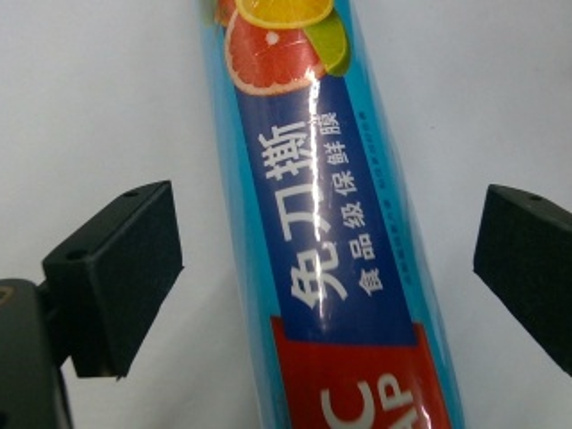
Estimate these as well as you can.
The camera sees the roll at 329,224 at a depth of 10.0 cm.
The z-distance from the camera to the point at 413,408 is 9.1 cm.
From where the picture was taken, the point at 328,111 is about 10.6 cm away.
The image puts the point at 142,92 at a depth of 17.2 cm.
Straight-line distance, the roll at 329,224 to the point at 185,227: 8.0 cm.
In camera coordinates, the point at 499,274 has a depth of 9.2 cm.
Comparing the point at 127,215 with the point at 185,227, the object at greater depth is the point at 185,227.
